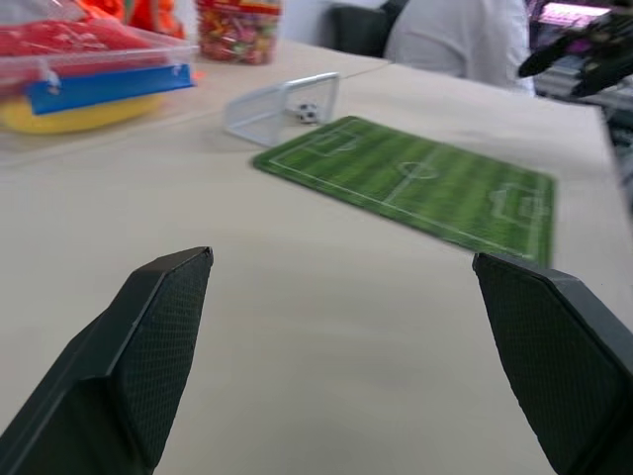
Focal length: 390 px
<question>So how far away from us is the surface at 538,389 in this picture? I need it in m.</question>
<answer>Approximately 0.073 m.</answer>
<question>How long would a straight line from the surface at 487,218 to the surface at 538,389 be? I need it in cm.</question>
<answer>Just about 24.3 cm.</answer>
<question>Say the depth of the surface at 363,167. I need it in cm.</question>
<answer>It's 34.3 cm away.</answer>
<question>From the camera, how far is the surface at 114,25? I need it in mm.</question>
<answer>It's about 334 mm away.</answer>
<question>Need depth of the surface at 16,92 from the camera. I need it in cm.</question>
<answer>Roughly 28.2 cm.</answer>
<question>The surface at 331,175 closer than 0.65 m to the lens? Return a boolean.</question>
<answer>true</answer>
